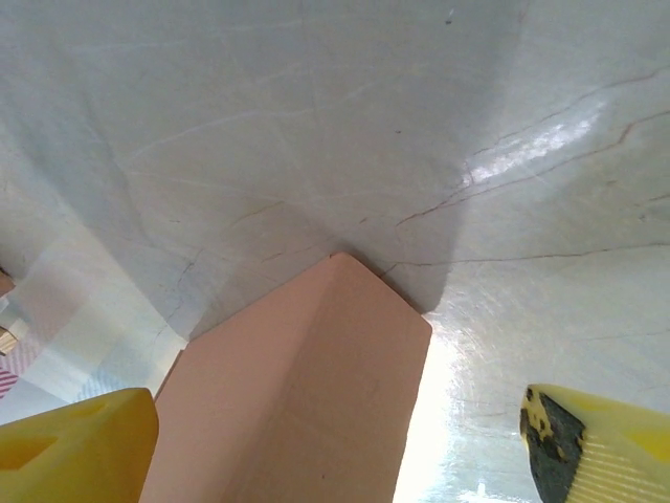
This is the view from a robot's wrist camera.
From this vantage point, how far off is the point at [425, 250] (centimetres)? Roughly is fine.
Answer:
11 centimetres
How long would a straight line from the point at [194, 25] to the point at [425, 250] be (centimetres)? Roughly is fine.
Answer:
7 centimetres
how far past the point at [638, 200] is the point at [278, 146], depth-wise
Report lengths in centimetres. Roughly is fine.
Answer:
2 centimetres
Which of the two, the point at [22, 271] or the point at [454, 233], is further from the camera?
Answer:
the point at [22, 271]
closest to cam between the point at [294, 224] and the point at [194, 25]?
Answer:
the point at [194, 25]
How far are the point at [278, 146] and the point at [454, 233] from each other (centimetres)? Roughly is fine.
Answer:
5 centimetres
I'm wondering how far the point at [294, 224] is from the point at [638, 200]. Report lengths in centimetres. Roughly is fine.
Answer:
8 centimetres
